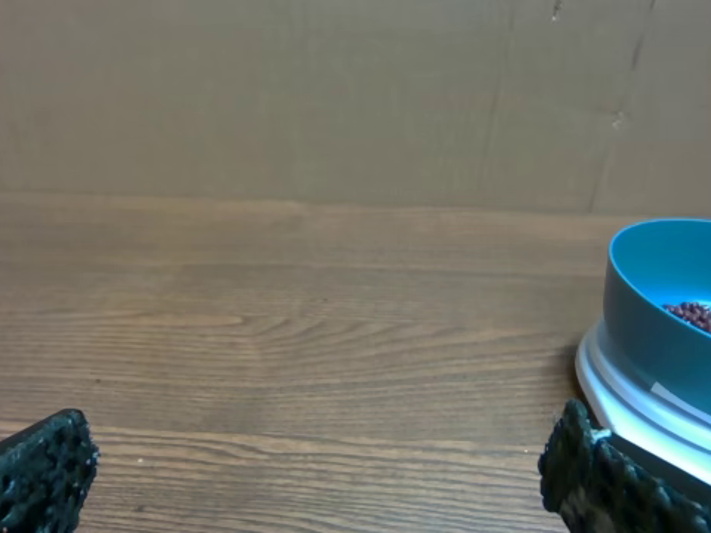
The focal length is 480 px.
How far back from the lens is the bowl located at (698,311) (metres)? 0.35 metres.
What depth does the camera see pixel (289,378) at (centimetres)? Close to 34 centimetres.
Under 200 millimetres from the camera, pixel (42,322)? No
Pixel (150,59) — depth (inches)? Around 21 inches.
